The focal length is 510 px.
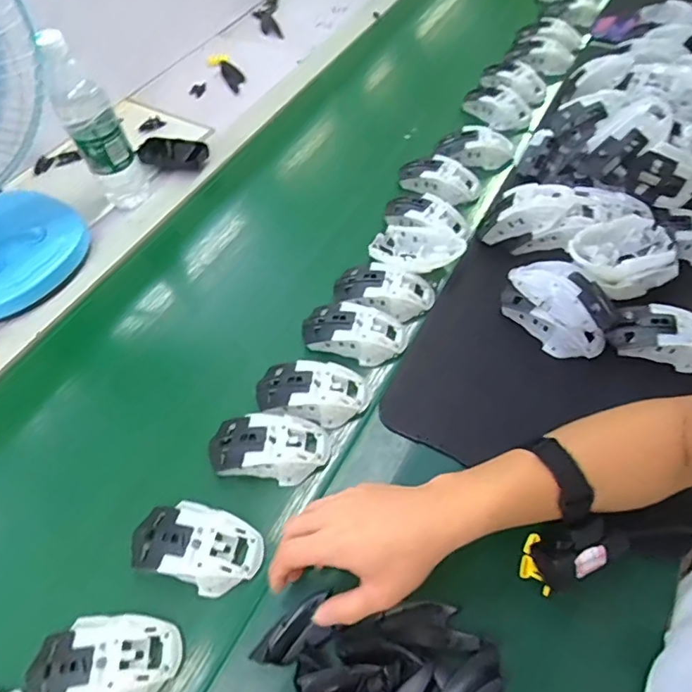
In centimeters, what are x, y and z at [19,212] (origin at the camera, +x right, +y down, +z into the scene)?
(-41.4, -16.9, 65.3)

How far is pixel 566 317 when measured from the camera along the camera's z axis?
52.5 centimetres

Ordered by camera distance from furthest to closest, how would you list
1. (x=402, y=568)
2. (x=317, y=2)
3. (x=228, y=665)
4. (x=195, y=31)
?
1. (x=195, y=31)
2. (x=317, y=2)
3. (x=228, y=665)
4. (x=402, y=568)

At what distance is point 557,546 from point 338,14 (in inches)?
41.37

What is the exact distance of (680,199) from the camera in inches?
24.19

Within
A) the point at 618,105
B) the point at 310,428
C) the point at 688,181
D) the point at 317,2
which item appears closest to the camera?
the point at 310,428

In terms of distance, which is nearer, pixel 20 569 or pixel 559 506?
pixel 559 506

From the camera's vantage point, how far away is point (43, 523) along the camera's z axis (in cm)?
94.6

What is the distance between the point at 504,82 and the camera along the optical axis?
0.79 metres

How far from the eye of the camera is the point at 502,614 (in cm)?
42.0

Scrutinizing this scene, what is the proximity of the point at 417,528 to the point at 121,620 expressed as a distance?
255mm

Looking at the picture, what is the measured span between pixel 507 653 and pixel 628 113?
616 mm

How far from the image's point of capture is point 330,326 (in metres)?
0.56

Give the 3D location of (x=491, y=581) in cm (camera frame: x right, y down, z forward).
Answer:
(12.2, 19.6, 43.0)

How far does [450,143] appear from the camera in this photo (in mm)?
713

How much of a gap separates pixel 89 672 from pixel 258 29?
1086 mm

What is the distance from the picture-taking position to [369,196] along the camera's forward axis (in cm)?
161.0

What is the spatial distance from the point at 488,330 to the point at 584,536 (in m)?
0.24

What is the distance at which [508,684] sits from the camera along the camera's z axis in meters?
0.41

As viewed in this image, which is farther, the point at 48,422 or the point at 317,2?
the point at 317,2

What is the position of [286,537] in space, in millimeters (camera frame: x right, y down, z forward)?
(-45, 146, 395)

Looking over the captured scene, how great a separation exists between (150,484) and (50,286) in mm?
540

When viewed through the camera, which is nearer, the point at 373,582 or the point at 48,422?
the point at 373,582
